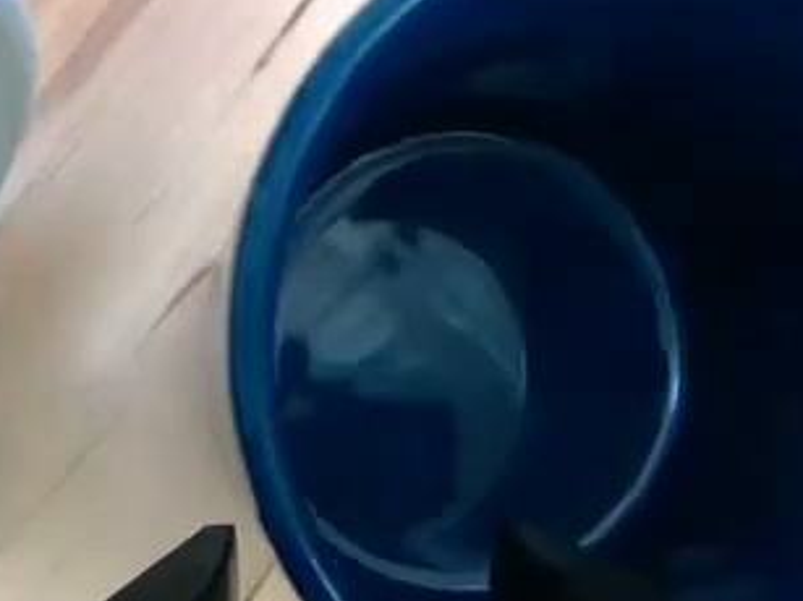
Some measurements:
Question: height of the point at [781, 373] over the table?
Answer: It's 3.9cm up.

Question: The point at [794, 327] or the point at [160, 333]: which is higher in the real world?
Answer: It's the point at [794, 327].

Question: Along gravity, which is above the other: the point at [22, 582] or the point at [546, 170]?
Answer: The point at [546, 170] is higher.

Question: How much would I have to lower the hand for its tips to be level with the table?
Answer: I'd estimate 5.9cm.

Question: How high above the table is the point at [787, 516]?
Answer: Its height is 4.5cm.

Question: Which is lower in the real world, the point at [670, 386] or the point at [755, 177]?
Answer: The point at [670, 386] is lower.

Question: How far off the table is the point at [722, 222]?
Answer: Its height is 3.6cm.

